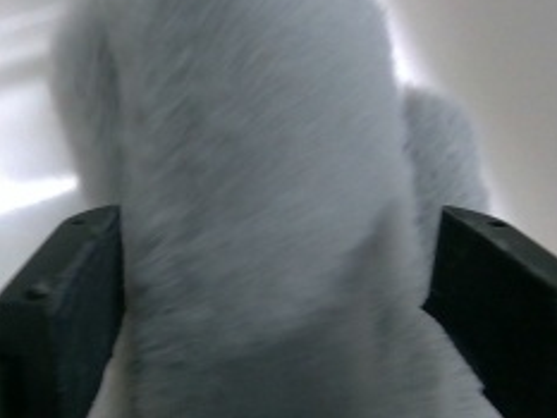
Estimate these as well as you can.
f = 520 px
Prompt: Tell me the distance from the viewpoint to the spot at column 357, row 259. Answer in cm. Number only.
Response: 11.3

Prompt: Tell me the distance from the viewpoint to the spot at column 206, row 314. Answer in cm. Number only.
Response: 9.9

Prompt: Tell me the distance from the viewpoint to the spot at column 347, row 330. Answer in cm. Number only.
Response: 10.8

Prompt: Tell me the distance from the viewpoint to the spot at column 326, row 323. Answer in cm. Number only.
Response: 10.5

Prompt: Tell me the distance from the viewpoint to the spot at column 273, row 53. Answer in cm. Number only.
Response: 11.6

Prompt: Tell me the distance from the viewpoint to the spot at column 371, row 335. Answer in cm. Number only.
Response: 11.4

